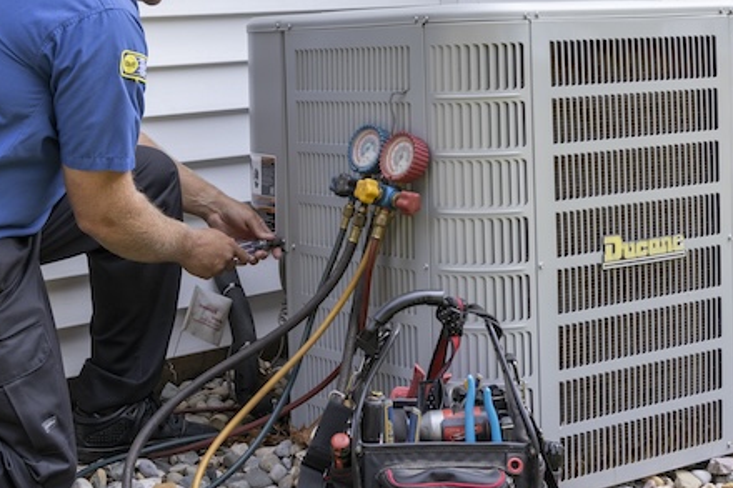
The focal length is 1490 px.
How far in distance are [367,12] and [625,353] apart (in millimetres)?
940

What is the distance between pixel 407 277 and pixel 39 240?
81 centimetres

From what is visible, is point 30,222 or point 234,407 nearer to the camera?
point 30,222

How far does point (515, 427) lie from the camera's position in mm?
2807

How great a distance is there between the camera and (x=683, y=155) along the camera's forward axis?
134 inches

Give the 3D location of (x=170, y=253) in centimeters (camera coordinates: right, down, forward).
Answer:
(-42, 2, 321)

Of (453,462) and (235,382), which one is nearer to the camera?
(453,462)

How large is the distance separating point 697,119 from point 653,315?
17.9 inches

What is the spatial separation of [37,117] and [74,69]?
14 centimetres

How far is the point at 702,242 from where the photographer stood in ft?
11.4

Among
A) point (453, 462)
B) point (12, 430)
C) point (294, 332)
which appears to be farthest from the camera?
point (294, 332)

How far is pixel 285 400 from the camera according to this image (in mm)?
3514

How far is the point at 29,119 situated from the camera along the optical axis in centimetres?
303

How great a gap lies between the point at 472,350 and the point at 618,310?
38 centimetres

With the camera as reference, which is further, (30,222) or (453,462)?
(30,222)

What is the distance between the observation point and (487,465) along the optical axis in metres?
2.66

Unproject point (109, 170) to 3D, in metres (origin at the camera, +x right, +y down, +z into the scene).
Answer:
(-0.53, -0.15, 3.03)

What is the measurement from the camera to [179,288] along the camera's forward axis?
3.75 meters

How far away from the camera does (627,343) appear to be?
3344 mm

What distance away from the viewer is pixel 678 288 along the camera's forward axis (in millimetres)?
3442

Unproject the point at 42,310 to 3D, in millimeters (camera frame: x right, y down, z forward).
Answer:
(-699, 144, 3202)

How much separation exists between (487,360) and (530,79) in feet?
1.92

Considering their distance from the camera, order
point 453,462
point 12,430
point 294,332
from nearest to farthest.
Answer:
point 453,462
point 12,430
point 294,332
